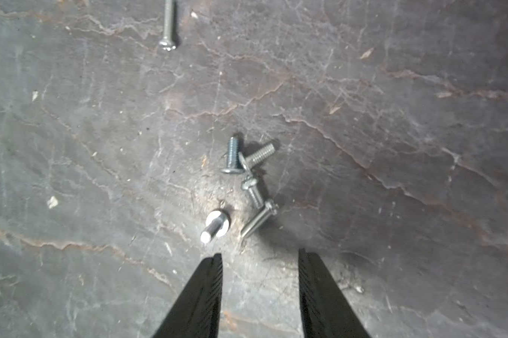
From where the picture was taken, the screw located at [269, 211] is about 11.8 cm away.
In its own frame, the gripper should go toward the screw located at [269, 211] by 0.3 cm right and 0.5 cm up.
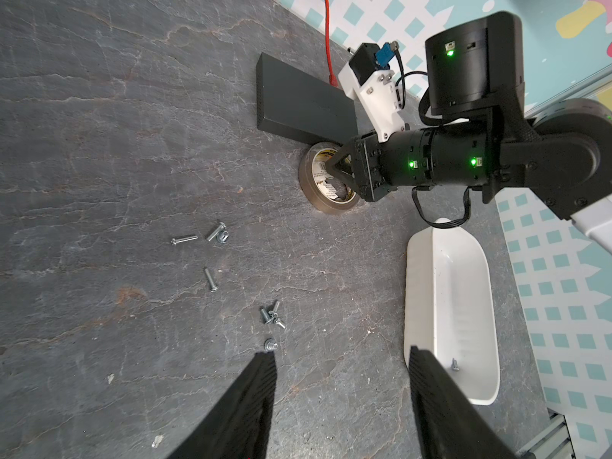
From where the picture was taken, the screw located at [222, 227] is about 27.5 cm away.
